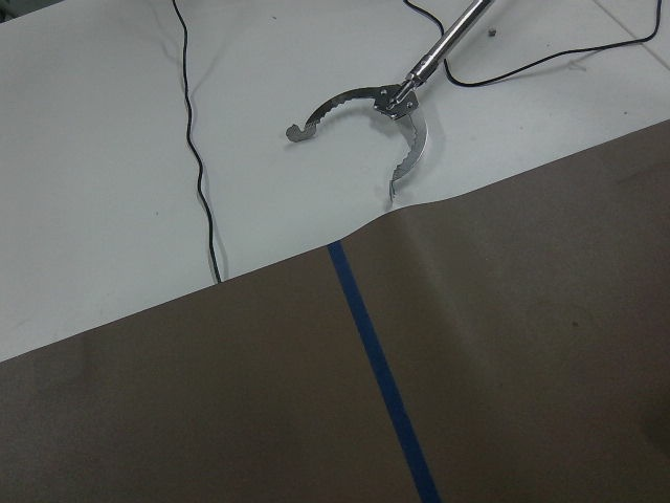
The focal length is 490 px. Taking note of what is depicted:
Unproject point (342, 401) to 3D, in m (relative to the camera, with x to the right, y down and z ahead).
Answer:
(0.004, 0.090, 0.298)

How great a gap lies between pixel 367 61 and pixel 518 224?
1.171ft

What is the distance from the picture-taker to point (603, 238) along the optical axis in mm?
323

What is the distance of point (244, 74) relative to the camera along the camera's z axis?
0.631 metres

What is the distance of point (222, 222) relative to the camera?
0.518 meters

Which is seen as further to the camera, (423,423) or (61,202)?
(61,202)

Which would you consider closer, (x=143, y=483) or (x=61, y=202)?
(x=143, y=483)

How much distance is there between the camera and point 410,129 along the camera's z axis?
53.4 cm

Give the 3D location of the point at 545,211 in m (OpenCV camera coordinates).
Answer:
(0.147, -0.030, 0.339)

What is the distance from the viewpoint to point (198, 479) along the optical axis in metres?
0.289

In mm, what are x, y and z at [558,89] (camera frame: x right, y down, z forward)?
(245, -181, 534)

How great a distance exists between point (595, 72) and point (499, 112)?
0.389 feet

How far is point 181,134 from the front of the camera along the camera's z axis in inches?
23.42

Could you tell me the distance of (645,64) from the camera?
0.533 meters

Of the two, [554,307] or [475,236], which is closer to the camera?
[554,307]

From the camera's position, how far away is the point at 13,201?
0.582m

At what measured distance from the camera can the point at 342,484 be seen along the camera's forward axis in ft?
0.901

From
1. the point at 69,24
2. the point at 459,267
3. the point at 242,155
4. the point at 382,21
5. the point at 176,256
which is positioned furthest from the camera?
the point at 69,24

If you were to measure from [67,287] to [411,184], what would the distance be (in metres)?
0.374

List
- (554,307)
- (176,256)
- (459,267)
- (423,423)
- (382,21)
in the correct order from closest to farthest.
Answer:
(423,423)
(554,307)
(459,267)
(176,256)
(382,21)

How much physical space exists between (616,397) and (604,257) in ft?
0.299

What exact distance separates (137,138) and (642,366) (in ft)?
1.874

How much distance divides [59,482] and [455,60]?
1.847 feet
